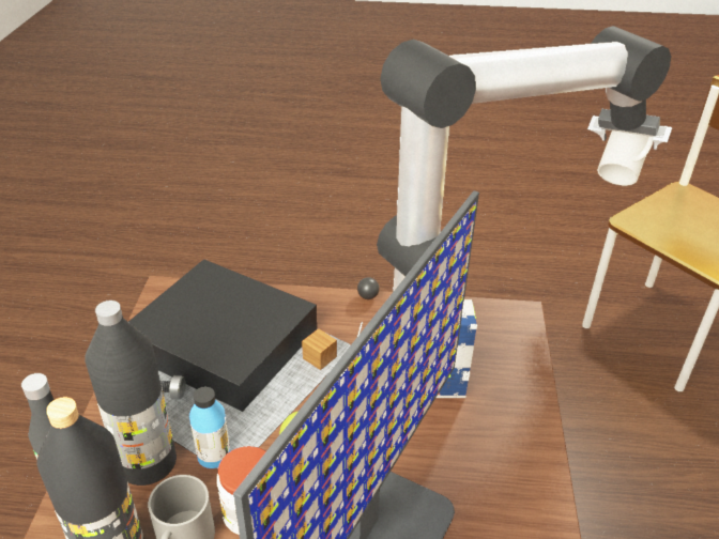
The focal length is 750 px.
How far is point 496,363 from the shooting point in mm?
1307

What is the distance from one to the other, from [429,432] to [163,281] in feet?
2.025

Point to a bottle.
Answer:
[86,477]

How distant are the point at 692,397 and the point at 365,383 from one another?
6.615 feet

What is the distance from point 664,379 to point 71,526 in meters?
2.128

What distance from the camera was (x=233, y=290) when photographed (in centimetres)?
134.5

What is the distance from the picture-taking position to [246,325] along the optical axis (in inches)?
50.11

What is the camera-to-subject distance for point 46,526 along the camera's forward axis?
1.040 m

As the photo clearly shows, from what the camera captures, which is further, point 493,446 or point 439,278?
point 493,446

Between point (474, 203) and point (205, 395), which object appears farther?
point (205, 395)

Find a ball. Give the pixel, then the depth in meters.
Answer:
(368, 288), 1.404 meters

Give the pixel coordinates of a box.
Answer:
[225, 332]

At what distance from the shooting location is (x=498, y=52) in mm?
1092

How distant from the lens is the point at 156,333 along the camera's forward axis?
125.4cm

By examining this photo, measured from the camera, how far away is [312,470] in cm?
71.5

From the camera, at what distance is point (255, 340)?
124.5cm

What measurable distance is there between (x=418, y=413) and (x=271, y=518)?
40.0 centimetres

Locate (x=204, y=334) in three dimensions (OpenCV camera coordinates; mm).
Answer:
(-261, 109, 1254)

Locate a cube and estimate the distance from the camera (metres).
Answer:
[319, 349], 1.262 metres

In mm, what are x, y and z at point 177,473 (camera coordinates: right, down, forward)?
(-274, 306, 1114)
